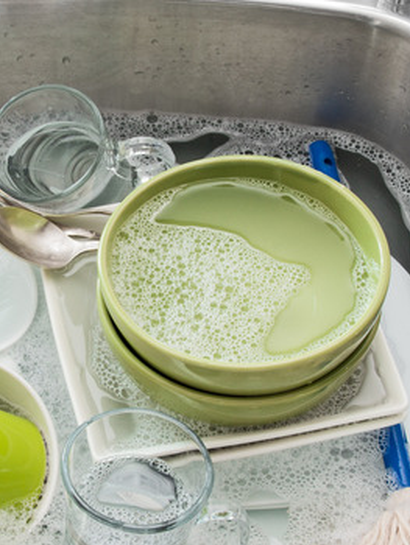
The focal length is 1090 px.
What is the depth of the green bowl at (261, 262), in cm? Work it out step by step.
Opposite edges: (99, 275), (390, 275)
Real size ≈ 19.5 cm
Size in the image = 390 - 99 = 291 px
Distance = focal length * real size / size in the image = 1090 * 19.5 / 291 = 73.0 cm
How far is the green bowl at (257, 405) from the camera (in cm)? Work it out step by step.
Opposite edges: (98, 316), (373, 343)
Real size ≈ 18.6 cm
Size in the image = sqrt((373 - 98)^2 + (343 - 316)^2) = 276 px
Distance = focal length * real size / size in the image = 1090 * 18.6 / 276 = 73.5 cm
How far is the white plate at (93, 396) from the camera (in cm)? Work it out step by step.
Opposite edges: (50, 329), (405, 419)
Real size ≈ 26.3 cm
Size in the image = sqrt((405 - 50)^2 + (419 - 329)^2) = 366 px
Distance = focal length * real size / size in the image = 1090 * 26.3 / 366 = 78.3 cm
